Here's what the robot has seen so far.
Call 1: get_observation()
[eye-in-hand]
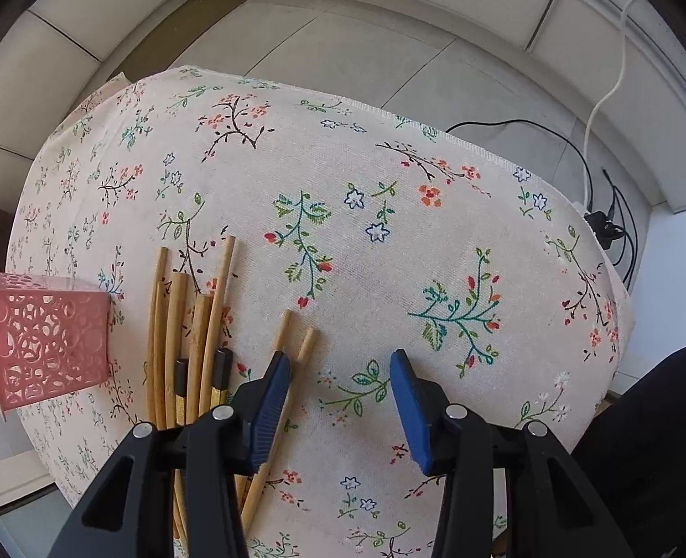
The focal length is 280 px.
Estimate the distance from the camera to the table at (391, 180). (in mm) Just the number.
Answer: 120
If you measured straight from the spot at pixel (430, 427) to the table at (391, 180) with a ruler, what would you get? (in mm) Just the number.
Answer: 100
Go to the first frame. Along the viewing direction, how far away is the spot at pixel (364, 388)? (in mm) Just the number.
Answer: 119
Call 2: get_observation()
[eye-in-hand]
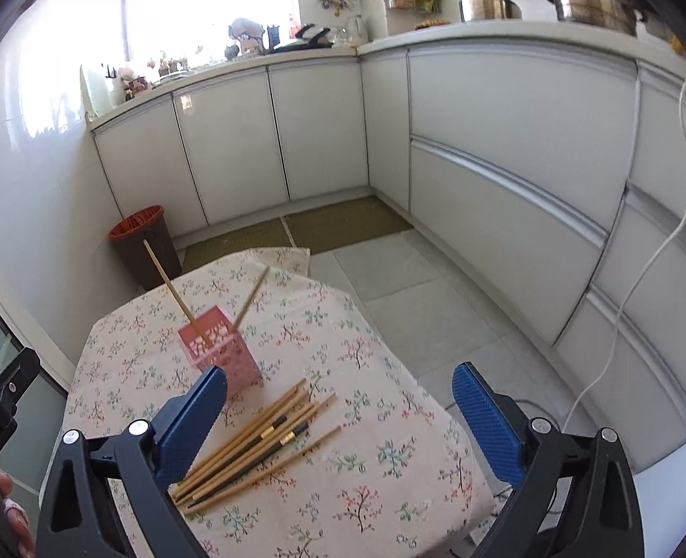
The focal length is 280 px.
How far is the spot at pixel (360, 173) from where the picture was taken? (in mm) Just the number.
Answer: 1284
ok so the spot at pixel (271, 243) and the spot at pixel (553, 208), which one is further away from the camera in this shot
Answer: spot at pixel (271, 243)
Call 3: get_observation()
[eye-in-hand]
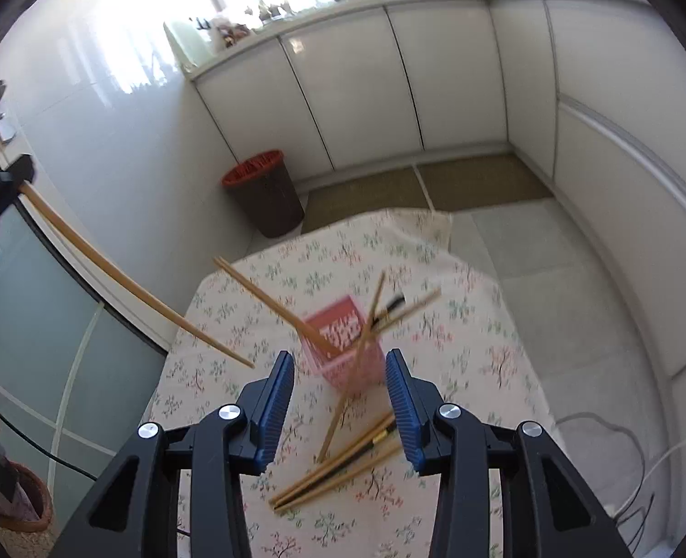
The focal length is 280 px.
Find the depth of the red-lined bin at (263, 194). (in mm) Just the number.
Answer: 943
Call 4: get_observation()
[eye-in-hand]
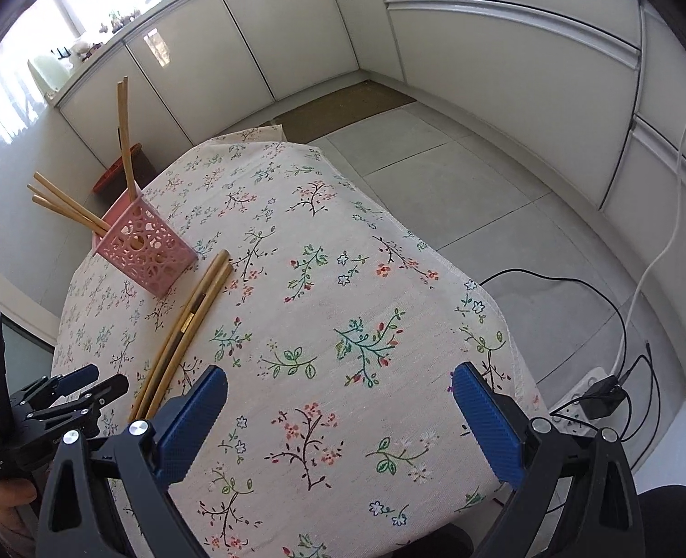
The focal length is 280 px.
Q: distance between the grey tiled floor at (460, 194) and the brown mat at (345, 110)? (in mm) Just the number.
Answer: 632
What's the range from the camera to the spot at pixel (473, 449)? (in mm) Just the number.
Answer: 119
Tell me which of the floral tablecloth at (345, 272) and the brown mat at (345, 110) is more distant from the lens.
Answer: brown mat
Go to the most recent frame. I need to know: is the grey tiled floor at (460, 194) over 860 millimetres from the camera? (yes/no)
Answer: no
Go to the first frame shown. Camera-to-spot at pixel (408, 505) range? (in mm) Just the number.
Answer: 111
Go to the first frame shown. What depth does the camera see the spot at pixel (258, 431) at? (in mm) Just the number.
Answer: 69
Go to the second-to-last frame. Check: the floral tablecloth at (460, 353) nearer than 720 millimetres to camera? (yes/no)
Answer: yes
